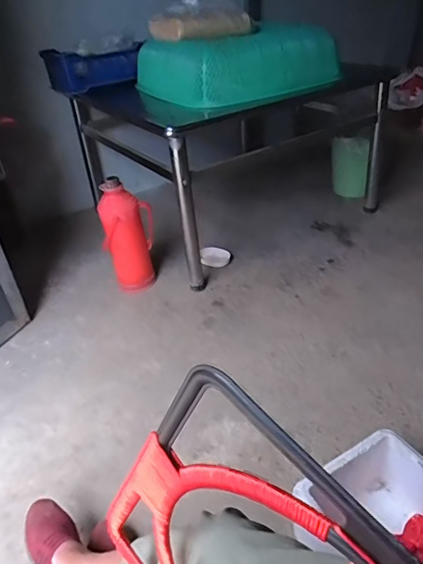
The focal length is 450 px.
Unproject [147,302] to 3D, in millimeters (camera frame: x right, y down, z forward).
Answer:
(-211, 69, 1499)

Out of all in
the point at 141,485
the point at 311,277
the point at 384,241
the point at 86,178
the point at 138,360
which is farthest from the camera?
the point at 86,178

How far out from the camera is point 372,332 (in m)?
1.281

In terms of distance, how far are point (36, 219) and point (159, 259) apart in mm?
720

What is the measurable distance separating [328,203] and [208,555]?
187.5 centimetres

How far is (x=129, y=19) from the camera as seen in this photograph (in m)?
1.979

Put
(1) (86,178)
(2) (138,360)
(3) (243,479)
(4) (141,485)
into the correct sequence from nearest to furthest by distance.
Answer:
(3) (243,479), (4) (141,485), (2) (138,360), (1) (86,178)

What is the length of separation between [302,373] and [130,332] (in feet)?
1.772

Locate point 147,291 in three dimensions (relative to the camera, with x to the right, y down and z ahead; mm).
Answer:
(-217, 32, 1542)

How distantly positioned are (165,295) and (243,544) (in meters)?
1.161

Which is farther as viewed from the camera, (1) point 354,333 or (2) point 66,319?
(2) point 66,319

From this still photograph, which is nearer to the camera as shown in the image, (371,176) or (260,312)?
(260,312)

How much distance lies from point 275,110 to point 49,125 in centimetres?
96.1

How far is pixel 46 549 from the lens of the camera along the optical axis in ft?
2.394

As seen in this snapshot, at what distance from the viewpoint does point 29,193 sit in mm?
1983

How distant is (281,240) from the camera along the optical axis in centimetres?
182.3

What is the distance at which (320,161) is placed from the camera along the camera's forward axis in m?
2.005

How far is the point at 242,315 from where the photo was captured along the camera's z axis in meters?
1.408

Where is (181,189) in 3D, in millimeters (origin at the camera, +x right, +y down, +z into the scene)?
(-88, -273, 1340)

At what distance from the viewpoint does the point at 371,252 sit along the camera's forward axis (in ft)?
5.421

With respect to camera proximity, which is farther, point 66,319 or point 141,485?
point 66,319

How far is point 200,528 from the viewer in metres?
0.428

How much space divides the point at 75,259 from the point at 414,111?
6.564 ft
